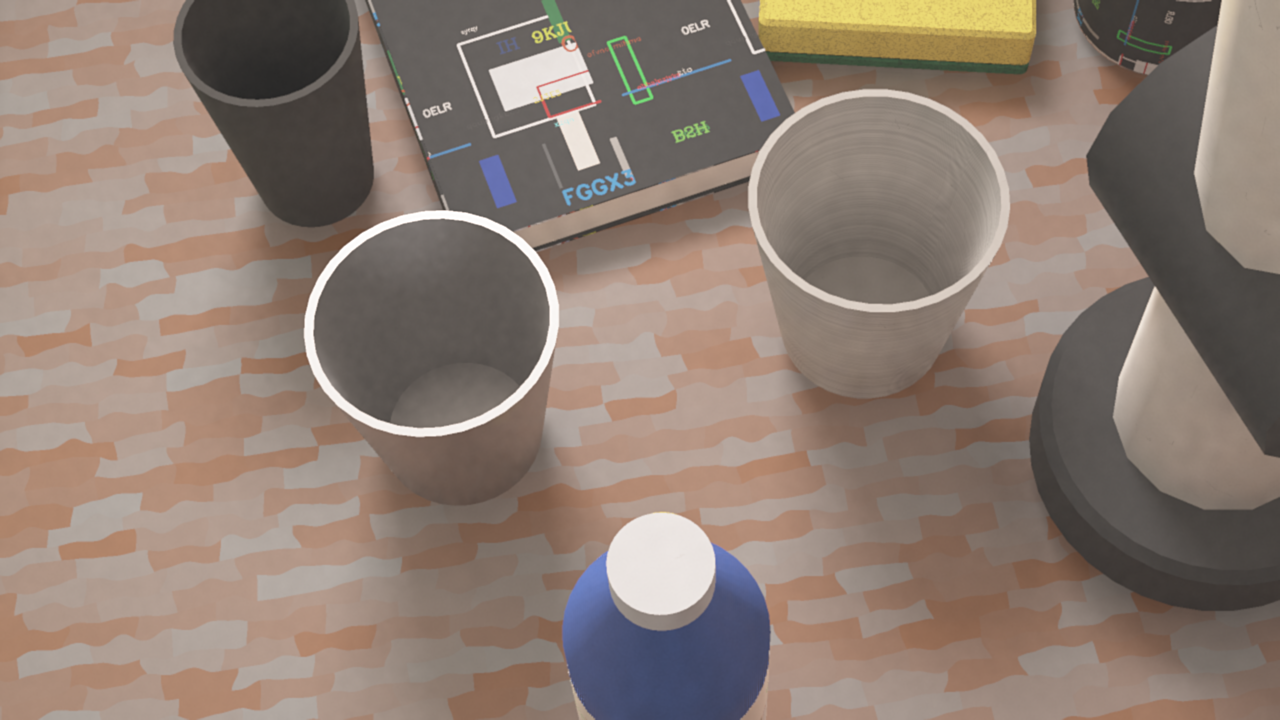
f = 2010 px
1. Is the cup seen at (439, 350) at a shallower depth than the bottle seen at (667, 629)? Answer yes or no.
no
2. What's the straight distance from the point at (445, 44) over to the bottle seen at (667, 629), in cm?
35.5
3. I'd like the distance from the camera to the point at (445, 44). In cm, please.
83.3
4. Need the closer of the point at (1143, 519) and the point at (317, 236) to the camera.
point at (1143, 519)
